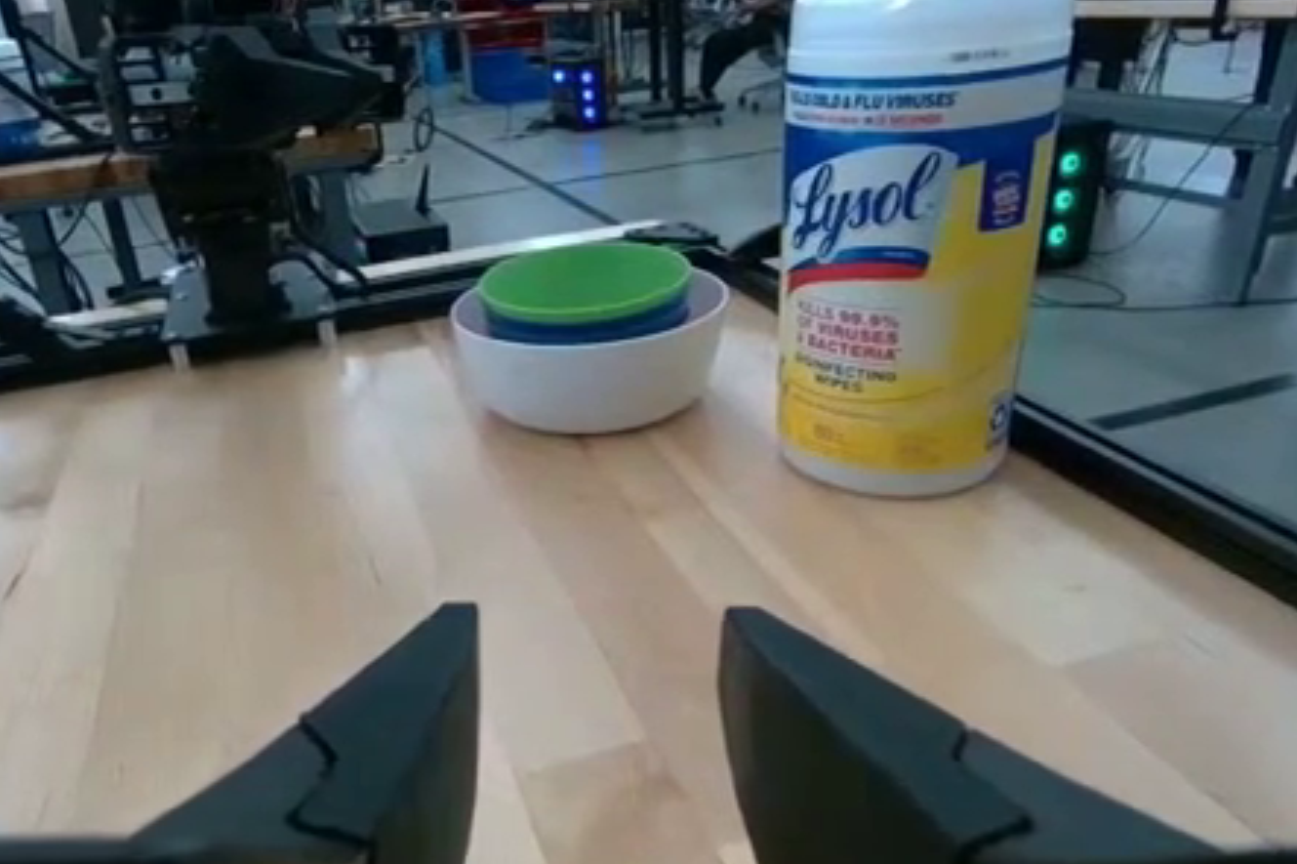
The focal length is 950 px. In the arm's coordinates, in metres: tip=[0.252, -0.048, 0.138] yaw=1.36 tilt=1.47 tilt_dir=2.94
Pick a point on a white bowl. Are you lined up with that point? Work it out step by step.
White bowl: pixel (587, 373)
Going straight down, the gripper lands: below the picture
Offset right in the picture ≈ 0.011 m
Offset up in the picture ≈ 0.389 m
Picture right, in the arm's axes = (cos(yaw), sin(yaw)) = (cos(1.36), sin(1.36)) = (0.209, 0.978)
Picture up, in the arm's axes = (-sin(yaw), cos(yaw)) = (-0.978, 0.209)
Move = offset right * picture right + offset up * picture up = 0.011 * (0.209, 0.978) + 0.389 * (-0.978, 0.209) = (-0.378, 0.092) m
Target = tip + move = (0.252, -0.048) + (-0.378, 0.092) = (-0.126, 0.044) m
Length of the move = sqrt((-0.378)^2 + 0.092^2) = 0.389 m
Lined up (within 0.02 m)? 0.389 >= 0.02, so no
